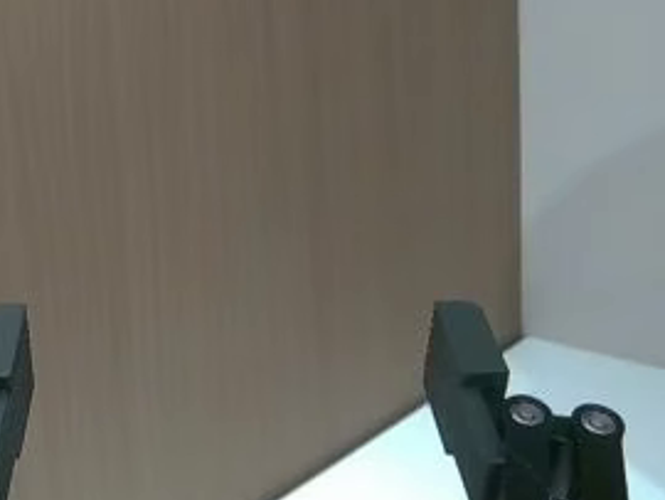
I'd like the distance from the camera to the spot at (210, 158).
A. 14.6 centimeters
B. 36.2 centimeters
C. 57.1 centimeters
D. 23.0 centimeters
C.
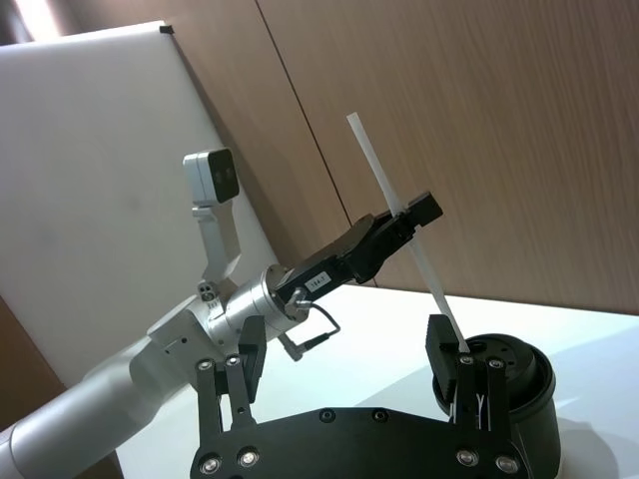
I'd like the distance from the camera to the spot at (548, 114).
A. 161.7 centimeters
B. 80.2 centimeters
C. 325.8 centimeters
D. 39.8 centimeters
D.
